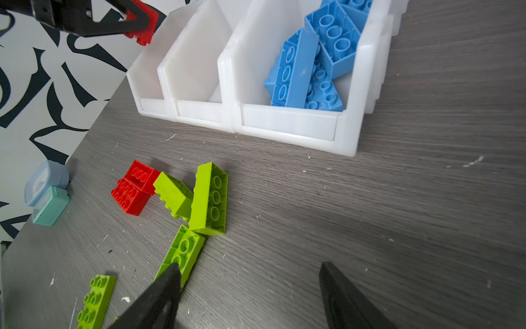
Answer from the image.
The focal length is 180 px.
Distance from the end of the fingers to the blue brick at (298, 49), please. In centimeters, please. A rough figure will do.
16 centimetres
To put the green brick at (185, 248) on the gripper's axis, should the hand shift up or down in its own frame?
down
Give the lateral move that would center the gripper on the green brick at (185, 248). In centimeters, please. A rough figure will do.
left 7 centimetres
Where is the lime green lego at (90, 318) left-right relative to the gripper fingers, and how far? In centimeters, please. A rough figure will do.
left 18 centimetres
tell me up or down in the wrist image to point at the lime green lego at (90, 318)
down
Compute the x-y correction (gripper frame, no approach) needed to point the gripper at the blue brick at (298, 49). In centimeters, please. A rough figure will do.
right 4 centimetres; up 10 centimetres
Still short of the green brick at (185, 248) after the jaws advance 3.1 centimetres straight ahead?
yep
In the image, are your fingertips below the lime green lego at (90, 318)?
nope
